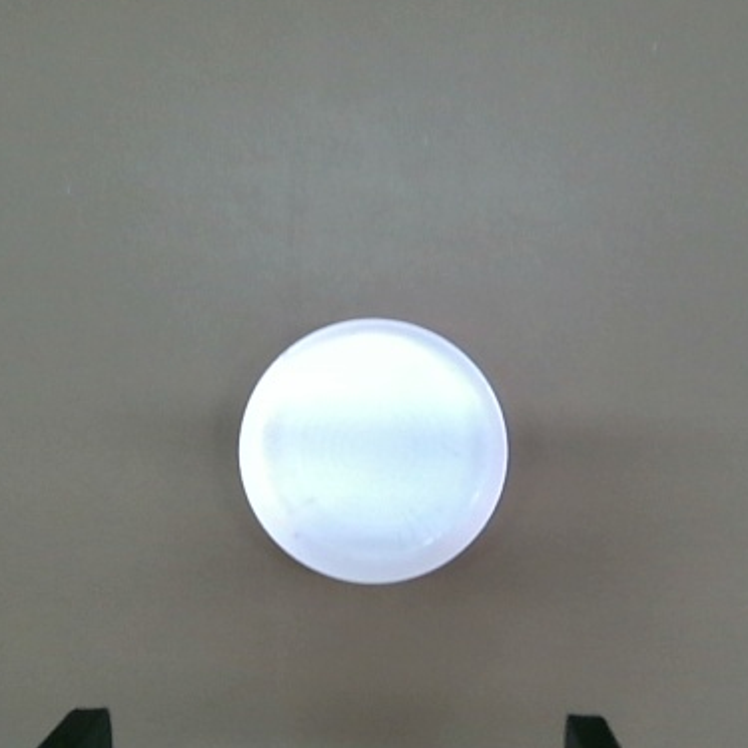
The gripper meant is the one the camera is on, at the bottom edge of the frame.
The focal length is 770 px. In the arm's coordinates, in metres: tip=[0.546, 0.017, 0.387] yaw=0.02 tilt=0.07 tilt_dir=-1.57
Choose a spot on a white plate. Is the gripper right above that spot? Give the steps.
White plate: pixel (372, 429)
Going straight down, the gripper lands at: (376, 436)
Error right in the image: about -0.003 m
Error up in the image: about 0.005 m
Image right, in the arm's axes = (cos(yaw), sin(yaw)) = (cos(0.02), sin(0.02)) = (1.000, 0.020)
Image up, in the arm's axes = (-sin(yaw), cos(yaw)) = (-0.020, 1.000)
Move = error right * image right + error up * image up = -0.003 * (1.000, 0.020) + 0.005 * (-0.020, 1.000) = (-0.003, 0.005) m
Goal = tip + move = (0.546, 0.017) + (-0.003, 0.005) = (0.543, 0.022) m
Length of the move = sqrt((-0.003)^2 + 0.005^2) = 0.006 m
Lined up (within 0.02 m)? 0.006 < 0.02, so yes
